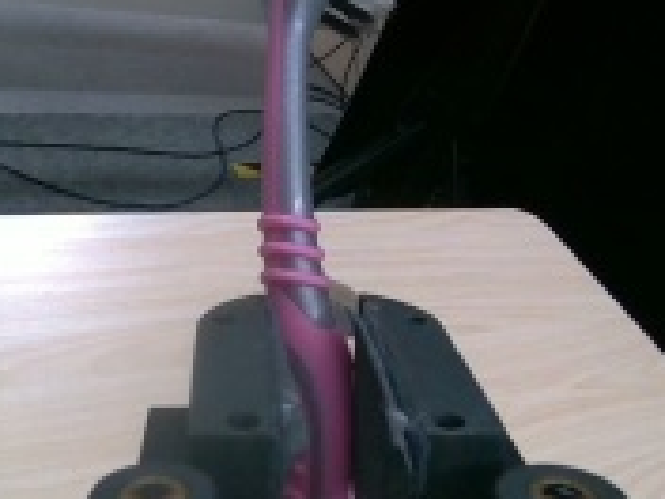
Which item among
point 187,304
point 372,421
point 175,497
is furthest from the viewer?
point 187,304

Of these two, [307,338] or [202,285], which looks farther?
[202,285]

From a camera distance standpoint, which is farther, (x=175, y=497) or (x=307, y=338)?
(x=307, y=338)

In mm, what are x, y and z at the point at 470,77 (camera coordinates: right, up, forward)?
(233, 295, 1482)

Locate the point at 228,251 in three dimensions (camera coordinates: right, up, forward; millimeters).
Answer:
(-63, -1, 487)

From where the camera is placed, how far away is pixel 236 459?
0.246 ft

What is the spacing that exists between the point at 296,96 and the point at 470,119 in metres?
1.432

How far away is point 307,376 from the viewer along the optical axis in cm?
9.7

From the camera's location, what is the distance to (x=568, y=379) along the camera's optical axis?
536 mm

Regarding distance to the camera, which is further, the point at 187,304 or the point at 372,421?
the point at 187,304

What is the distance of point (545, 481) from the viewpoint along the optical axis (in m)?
0.075

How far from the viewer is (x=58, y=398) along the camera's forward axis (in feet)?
1.165

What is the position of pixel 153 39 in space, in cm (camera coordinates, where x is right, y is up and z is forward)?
(-37.7, 43.6, 170.9)

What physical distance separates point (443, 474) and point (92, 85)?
1748 millimetres

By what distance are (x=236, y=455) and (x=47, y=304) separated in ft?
1.132

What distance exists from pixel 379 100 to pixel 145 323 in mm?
1238

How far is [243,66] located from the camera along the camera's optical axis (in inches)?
74.74

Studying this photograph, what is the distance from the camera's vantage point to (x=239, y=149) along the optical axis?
1.874 metres

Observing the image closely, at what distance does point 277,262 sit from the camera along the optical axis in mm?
101

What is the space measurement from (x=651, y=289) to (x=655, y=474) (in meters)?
0.771

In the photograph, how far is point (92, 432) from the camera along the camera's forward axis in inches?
13.75

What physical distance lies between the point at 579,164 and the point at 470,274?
31.79 inches

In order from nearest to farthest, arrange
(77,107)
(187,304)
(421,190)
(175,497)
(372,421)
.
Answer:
(175,497) → (372,421) → (187,304) → (421,190) → (77,107)
